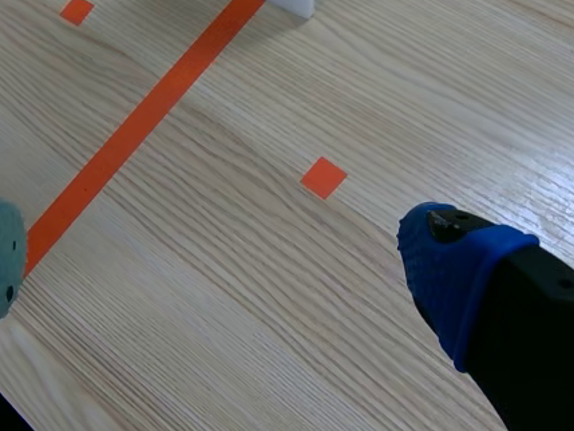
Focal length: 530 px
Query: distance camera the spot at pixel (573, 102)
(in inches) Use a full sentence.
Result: From the lens, the spot at pixel (573, 102) is about 11.9 in away.
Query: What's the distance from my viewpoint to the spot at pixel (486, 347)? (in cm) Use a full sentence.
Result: Looking through the camera, the spot at pixel (486, 347) is about 9.6 cm away.
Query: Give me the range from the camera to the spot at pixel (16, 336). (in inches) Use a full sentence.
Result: From where the picture was taken, the spot at pixel (16, 336) is about 11.8 in away.
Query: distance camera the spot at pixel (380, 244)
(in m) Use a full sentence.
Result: The distance between the lens and the spot at pixel (380, 244) is 0.292 m.
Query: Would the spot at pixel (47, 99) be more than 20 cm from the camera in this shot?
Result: yes
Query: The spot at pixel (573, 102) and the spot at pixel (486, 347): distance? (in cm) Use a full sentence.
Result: distance from the spot at pixel (573, 102) to the spot at pixel (486, 347) is roughly 25.8 cm
